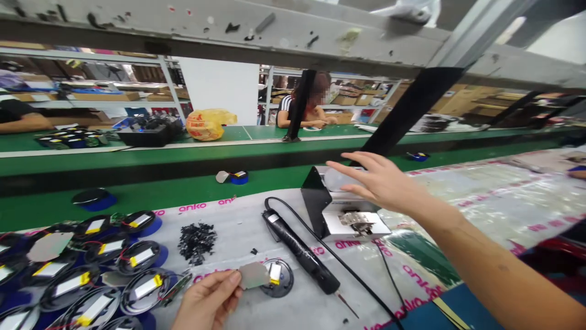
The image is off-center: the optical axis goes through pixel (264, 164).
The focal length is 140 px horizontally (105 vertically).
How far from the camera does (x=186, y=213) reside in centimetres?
35.9

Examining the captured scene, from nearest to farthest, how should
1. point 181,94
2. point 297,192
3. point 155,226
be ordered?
point 155,226 < point 297,192 < point 181,94

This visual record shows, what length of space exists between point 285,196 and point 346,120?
2268mm

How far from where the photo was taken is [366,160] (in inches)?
10.12

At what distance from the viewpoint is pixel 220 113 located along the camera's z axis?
0.69 m

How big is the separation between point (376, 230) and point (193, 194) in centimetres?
45.5

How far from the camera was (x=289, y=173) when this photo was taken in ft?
1.80

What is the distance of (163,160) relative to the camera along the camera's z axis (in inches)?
26.32

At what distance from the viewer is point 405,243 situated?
33.9 cm

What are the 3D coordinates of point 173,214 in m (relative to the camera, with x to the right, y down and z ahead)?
(-0.226, 0.166, 0.355)

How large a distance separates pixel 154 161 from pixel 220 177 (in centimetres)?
41.4

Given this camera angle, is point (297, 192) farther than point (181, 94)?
No

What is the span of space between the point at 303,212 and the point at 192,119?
25.65 inches

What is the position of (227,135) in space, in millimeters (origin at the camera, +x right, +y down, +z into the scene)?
(-207, -208, 797)

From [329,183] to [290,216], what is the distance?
0.15 m

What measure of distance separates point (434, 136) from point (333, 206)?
1.72m

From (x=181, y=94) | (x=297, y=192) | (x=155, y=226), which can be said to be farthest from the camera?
(x=181, y=94)

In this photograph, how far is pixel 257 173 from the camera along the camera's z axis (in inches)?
21.14

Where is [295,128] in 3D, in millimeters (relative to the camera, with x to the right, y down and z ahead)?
(156, -239, 719)

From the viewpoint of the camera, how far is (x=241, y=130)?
0.90m

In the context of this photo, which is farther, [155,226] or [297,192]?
[297,192]

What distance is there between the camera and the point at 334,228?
27.9 cm
